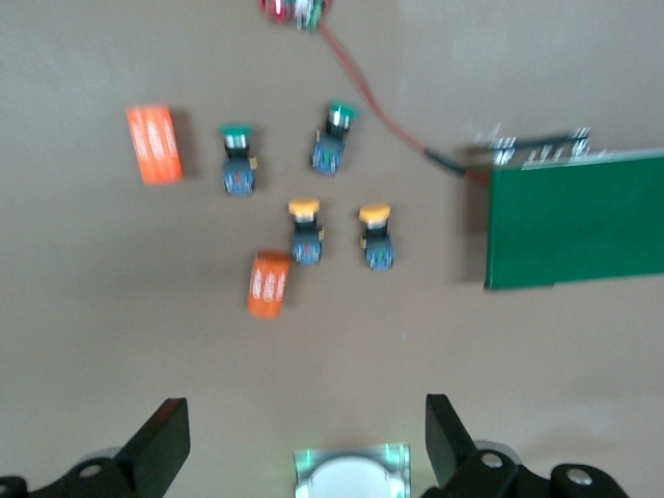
If I poke the left side of the orange cylinder near column 271, row 265, as seen in the image, does it move closer to the yellow-capped button near column 371, row 213?
yes

If this photo were rotated a quarter turn clockwise, would the orange cylinder near column 271, row 265 end up below or above the yellow-capped button near column 371, row 213?
above

